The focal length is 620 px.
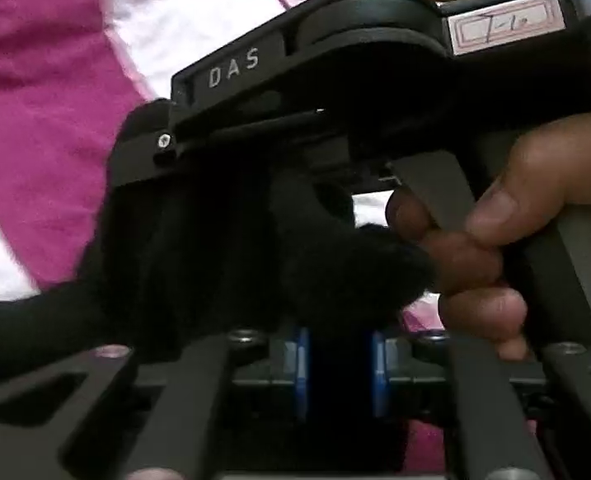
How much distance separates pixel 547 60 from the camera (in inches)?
5.53

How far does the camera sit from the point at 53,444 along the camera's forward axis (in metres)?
0.07

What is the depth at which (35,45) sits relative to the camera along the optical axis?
1.905 feet

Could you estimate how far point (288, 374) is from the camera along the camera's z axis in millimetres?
100

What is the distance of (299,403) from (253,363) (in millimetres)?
11

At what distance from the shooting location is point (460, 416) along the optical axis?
0.248ft

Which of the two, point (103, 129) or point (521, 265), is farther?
point (103, 129)

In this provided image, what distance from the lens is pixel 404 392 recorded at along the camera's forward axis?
0.10m

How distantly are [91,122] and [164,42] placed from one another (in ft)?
0.53

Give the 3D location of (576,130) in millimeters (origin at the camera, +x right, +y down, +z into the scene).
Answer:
(77, -29, 154)

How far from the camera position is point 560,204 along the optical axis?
0.16m

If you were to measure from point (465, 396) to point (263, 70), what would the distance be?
97mm

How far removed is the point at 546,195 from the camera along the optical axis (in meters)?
0.16

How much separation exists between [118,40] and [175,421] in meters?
0.63

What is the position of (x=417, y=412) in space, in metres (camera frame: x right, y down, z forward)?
(0.020, 0.029, 0.099)

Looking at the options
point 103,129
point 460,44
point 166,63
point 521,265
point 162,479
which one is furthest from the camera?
point 166,63

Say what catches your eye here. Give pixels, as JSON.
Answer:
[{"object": "small black knitted garment", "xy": [193, 277]}]

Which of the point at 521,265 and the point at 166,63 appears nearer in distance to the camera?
the point at 521,265
